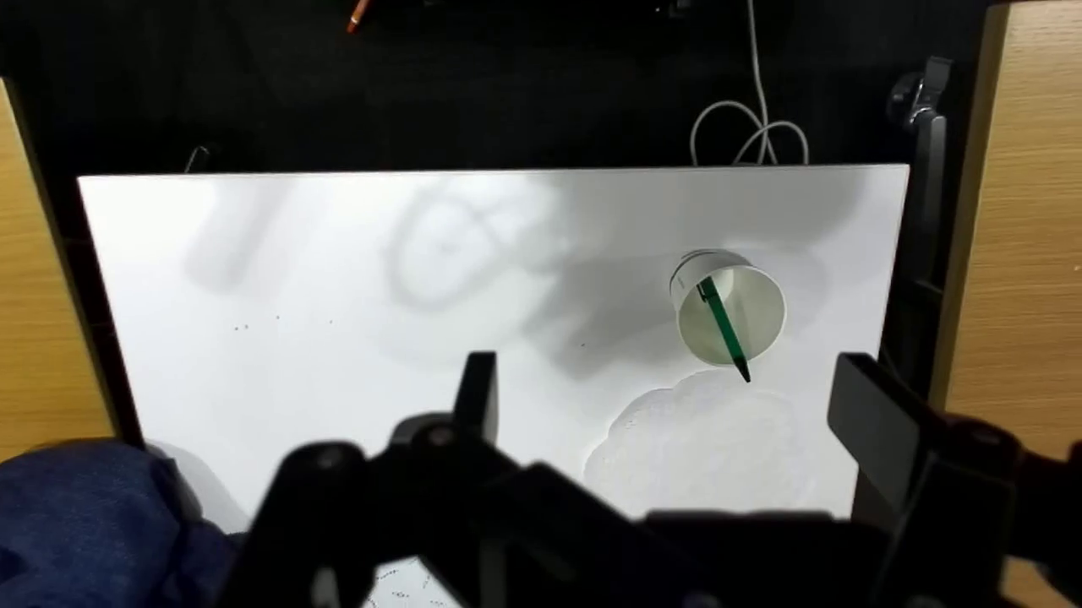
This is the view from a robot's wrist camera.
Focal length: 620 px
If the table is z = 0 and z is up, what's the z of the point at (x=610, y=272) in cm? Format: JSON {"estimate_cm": 0.0}
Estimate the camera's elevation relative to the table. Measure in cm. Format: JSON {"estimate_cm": 57.1}
